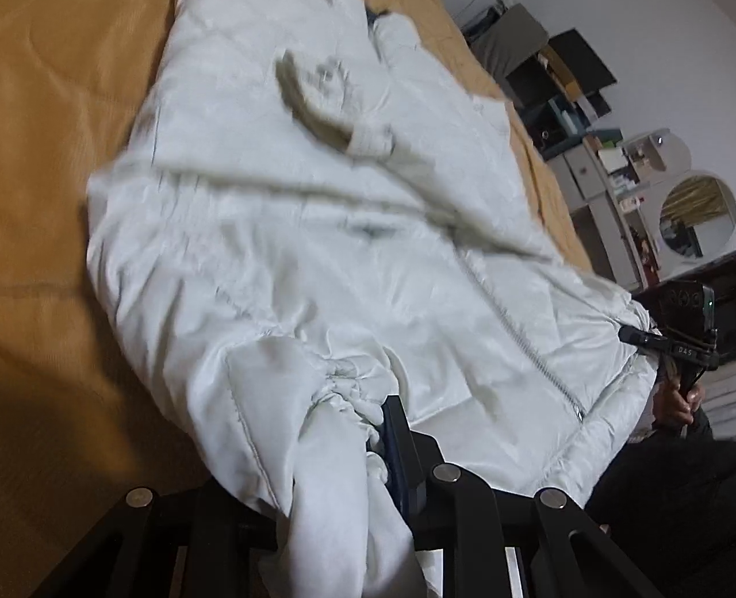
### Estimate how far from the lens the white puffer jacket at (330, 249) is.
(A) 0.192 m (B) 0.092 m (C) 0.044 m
A

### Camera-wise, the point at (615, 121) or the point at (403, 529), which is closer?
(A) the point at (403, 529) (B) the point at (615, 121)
A

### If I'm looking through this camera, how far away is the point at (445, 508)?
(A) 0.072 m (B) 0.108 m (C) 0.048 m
A

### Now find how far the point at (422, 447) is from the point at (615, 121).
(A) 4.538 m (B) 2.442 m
B

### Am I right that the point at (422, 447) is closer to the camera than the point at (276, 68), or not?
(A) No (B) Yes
B

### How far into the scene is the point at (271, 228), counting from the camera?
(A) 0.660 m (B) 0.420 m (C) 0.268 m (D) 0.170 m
D

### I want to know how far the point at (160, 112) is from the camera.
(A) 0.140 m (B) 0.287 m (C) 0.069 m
A

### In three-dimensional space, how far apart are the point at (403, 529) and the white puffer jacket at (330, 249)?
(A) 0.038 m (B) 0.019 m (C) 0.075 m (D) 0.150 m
D

